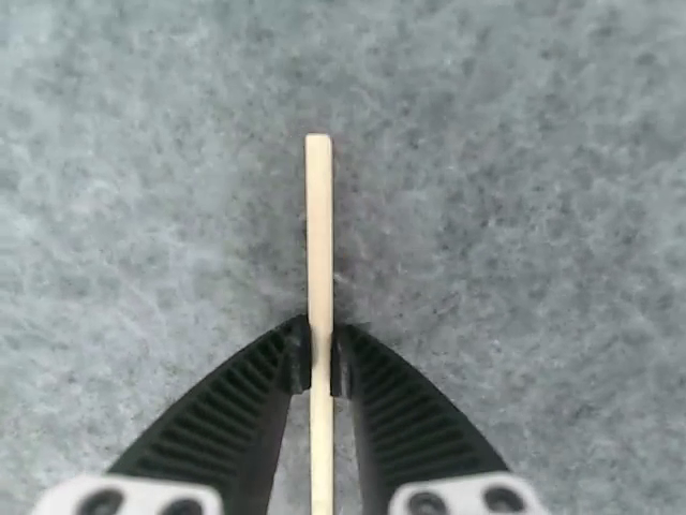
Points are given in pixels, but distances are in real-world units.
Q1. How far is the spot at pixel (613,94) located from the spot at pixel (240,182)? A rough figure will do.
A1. Approximately 0.09m

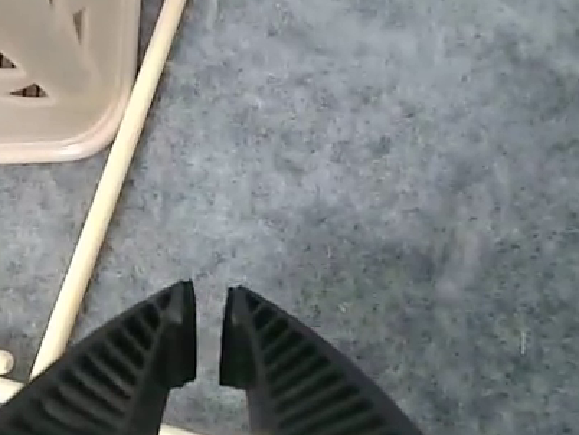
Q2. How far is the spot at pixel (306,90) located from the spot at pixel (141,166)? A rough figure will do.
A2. Approximately 0.06m

